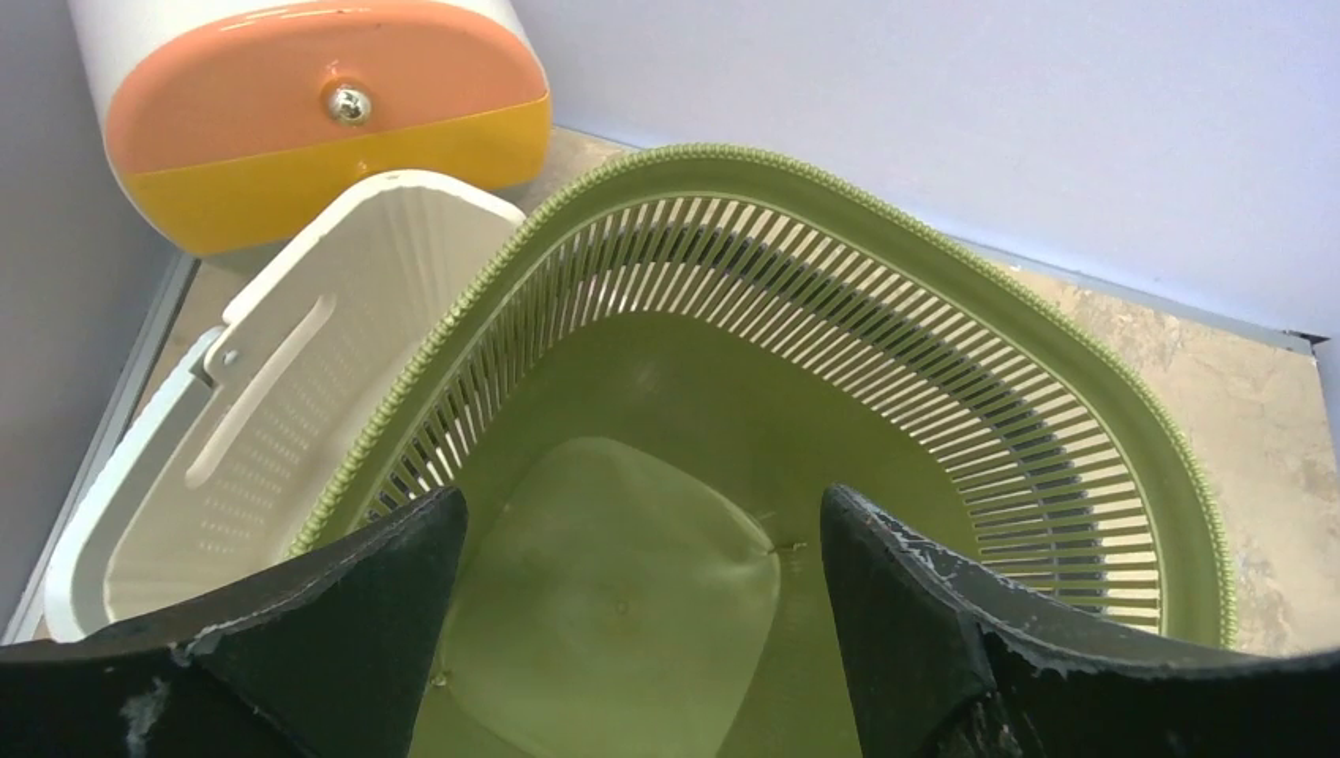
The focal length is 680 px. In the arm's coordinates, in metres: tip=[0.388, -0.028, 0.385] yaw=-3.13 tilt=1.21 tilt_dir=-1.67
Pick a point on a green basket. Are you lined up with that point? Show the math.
Green basket: at (727, 343)
Spot straight below the gripper: (535, 587)
Gap right in the picture ≈ 0.064 m
Gap up in the picture ≈ 0.096 m
Picture right, in the arm's axes = (cos(yaw), sin(yaw)) = (cos(-3.13), sin(-3.13)) = (-1.000, -0.012)
Picture up, in the arm's axes = (-sin(yaw), cos(yaw)) = (0.012, -1.000)
Move = gap right × picture right + gap up × picture up = 0.064 × (-1.000, -0.012) + 0.096 × (0.012, -1.000) = (-0.063, -0.097) m
Target = tip + move = (0.388, -0.028) + (-0.063, -0.097) = (0.325, -0.125) m
Length of the move = √((-0.063)² + (-0.097)²) = 0.116 m
Lined up (within 0.02 m)? 0.116 ≥ 0.02, so no
